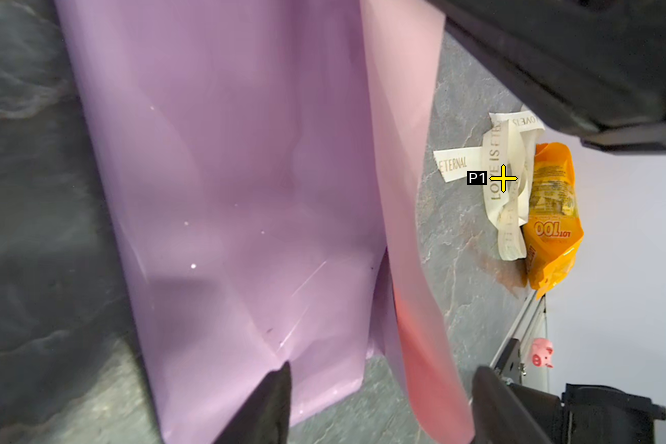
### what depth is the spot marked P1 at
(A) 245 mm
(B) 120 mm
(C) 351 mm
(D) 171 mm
C

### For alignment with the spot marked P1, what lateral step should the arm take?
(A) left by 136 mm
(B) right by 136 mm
B

